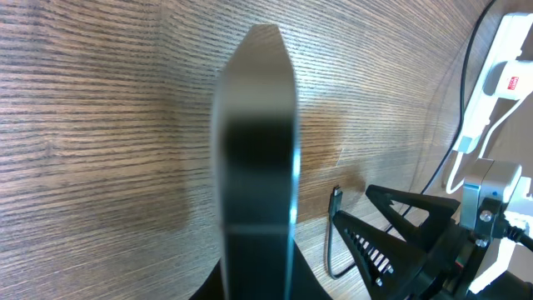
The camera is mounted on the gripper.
1. how far to strafe and how far to raise or lower to aim at the phone at (256, 158)
1. left 0 centimetres; up 5 centimetres 2. left 0 centimetres; down 5 centimetres
1.
2. gap between jaw tips and the socket at (508, 75)?
1. 43 centimetres 2. 21 centimetres 3. 88 centimetres
1.
